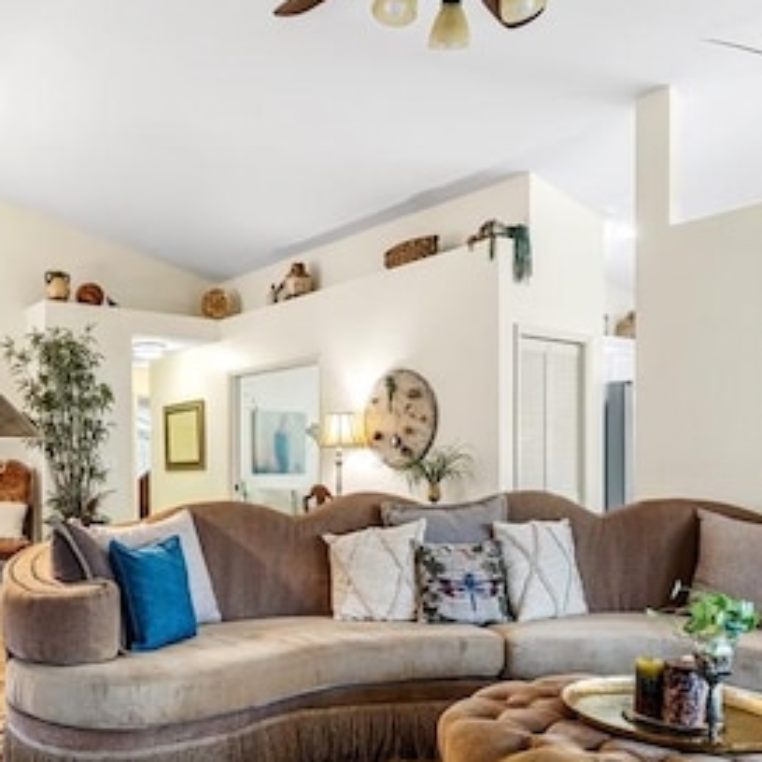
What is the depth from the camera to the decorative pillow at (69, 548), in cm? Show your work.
Edge pixels: (70, 523), (73, 583)
Real size parallel to the image plane: about 22.4 cm
Size in pixels = sqrt((73 - 70)^2 + (583 - 523)^2) = 60 px
Focal length: about 800 px
Depth = focal length * real size / size in pixels = 800 * 22.4 / 60 = 298.7 cm
